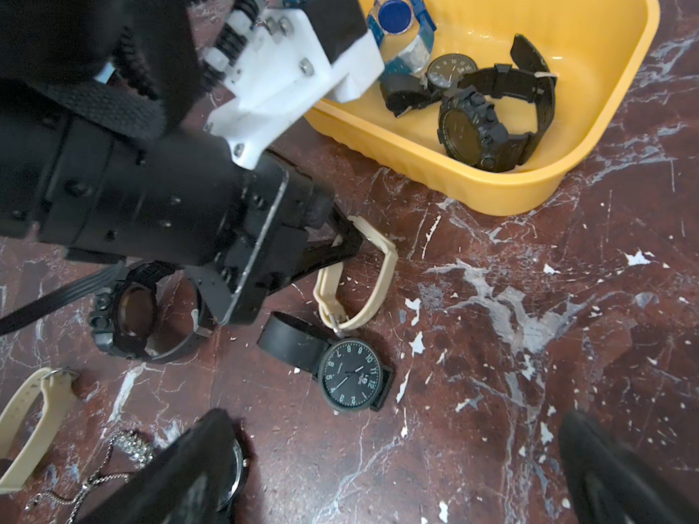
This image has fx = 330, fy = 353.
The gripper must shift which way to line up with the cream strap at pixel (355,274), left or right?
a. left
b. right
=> a
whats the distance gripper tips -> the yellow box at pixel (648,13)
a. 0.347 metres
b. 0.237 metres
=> b
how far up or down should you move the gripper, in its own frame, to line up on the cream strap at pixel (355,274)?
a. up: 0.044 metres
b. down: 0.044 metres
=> b
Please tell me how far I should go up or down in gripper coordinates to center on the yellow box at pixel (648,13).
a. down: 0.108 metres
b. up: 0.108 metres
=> b
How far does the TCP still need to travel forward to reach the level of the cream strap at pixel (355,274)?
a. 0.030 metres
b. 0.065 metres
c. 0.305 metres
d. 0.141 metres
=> d
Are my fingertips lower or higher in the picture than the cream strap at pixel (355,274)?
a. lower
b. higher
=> a
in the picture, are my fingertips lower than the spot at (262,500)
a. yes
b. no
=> b
